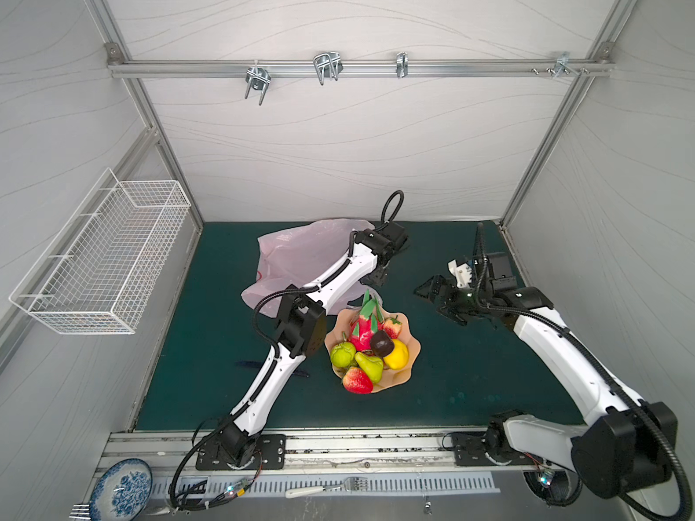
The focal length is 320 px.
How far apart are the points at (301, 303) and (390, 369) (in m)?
0.351
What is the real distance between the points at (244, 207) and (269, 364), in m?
0.722
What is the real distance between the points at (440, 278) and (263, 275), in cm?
59.2
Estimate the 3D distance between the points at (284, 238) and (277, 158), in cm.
26.5
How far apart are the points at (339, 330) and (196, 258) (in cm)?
59.9
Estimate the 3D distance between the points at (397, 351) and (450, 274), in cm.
24.2
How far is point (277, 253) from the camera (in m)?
1.063
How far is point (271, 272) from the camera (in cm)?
107.9
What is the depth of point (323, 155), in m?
1.052
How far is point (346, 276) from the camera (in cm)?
65.7
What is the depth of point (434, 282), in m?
0.727
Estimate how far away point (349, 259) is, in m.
0.667
